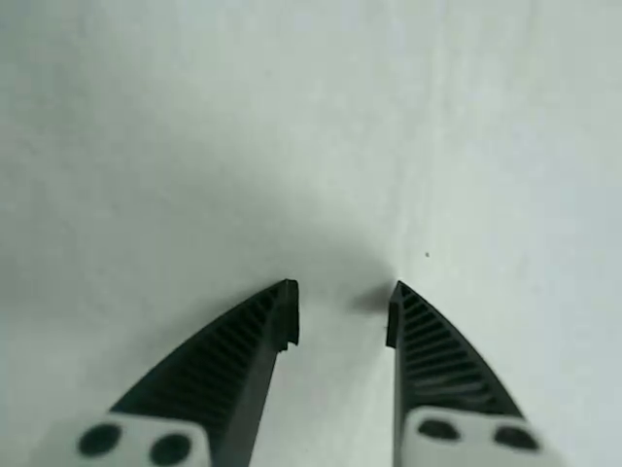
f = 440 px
Along the camera's viewing axis, the surface at 541,68 is 11.9 cm out.
The z-distance from the camera to the surface at 435,426 is 7.6 cm.
In this image, the depth of the surface at 365,275 is roughly 12.3 cm.
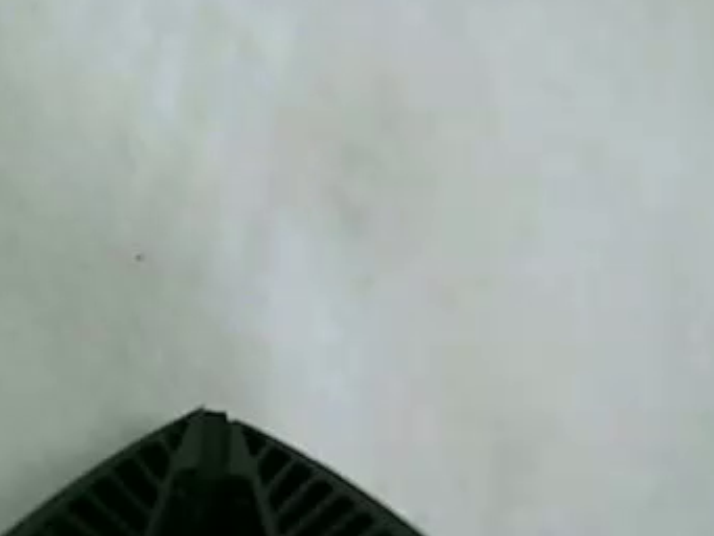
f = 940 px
Along the camera's viewing axis, the surface at 461,285 is 13.2 cm out.
The z-distance from the camera to the surface at 392,241 is 13.2 cm.
In this image, the depth of the surface at 313,143 is roughly 13.1 cm.
